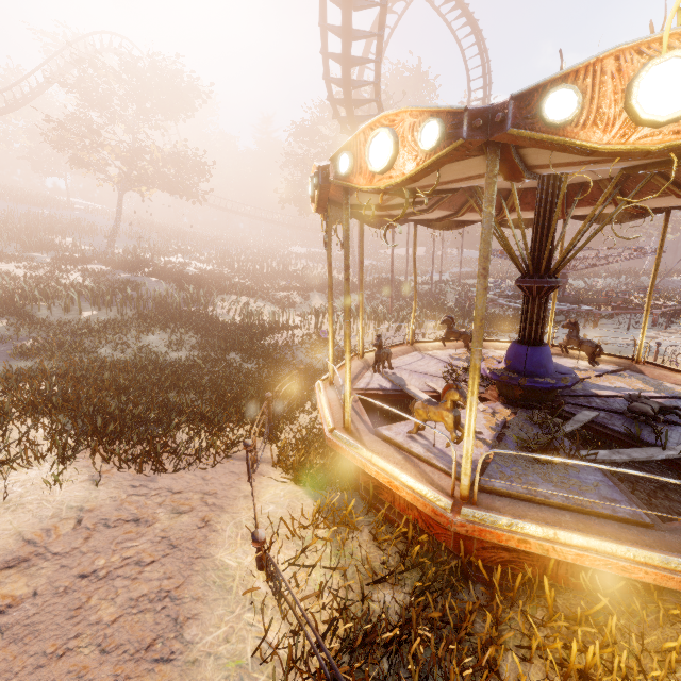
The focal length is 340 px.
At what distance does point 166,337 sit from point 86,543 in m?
10.3

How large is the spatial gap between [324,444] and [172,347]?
766 centimetres

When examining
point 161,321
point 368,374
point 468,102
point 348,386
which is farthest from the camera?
point 468,102

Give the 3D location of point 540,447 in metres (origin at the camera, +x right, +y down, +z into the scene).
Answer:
(2.75, 1.47, 4.69)

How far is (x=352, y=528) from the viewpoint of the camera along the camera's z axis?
459 cm

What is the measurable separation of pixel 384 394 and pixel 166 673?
4.90 metres

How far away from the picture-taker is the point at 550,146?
248cm

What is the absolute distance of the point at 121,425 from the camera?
6039 millimetres

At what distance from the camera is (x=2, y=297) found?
45.6ft

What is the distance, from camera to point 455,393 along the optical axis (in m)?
4.22

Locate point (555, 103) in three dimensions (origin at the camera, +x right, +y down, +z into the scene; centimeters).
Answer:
(147, -161, 232)

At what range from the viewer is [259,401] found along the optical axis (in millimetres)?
9234

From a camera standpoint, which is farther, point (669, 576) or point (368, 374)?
point (368, 374)

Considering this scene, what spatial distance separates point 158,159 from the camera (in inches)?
1029

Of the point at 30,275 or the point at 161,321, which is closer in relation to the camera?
the point at 161,321

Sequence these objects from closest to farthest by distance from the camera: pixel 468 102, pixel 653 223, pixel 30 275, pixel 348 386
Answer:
pixel 348 386 → pixel 30 275 → pixel 468 102 → pixel 653 223

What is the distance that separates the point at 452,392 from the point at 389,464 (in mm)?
1183

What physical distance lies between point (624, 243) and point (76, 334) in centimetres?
7395

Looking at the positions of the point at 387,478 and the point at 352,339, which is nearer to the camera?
the point at 387,478

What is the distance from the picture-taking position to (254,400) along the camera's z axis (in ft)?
29.0

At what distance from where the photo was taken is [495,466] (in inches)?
167

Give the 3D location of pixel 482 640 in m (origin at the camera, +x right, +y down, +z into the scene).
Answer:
(1.39, 2.93, 3.33)

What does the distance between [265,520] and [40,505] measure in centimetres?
273
